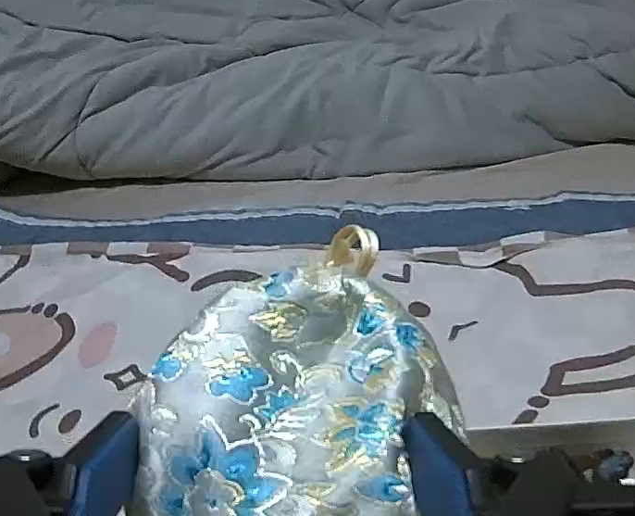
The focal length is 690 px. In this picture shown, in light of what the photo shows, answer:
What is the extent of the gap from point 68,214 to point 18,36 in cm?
25.5

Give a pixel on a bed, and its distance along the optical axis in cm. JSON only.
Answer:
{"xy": [541, 186], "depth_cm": 69.5}

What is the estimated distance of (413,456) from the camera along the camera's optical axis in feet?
0.396

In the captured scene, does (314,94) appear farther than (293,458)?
Yes

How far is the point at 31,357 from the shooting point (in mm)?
519

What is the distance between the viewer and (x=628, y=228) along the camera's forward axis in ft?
1.884

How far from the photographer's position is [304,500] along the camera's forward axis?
116 millimetres

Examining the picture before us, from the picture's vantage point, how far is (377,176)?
74.8cm

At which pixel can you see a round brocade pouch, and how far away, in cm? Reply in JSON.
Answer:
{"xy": [291, 446], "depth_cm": 12.1}

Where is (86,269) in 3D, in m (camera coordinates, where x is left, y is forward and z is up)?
(0.206, 0.595, -0.010)

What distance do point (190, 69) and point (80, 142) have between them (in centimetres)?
15.7

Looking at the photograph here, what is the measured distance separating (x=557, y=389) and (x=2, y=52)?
2.338ft

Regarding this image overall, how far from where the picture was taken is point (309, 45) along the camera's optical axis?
0.825 metres

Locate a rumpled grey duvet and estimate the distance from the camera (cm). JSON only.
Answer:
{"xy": [355, 29], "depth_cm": 86.7}

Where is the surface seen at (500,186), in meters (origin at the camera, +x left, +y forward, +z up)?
(-0.192, 0.704, 0.074)

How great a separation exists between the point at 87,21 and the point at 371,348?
846 mm

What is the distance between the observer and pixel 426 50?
0.778 metres

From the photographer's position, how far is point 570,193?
2.213 feet

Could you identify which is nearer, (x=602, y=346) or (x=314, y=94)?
(x=602, y=346)

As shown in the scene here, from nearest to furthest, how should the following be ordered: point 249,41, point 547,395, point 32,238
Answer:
point 547,395, point 32,238, point 249,41
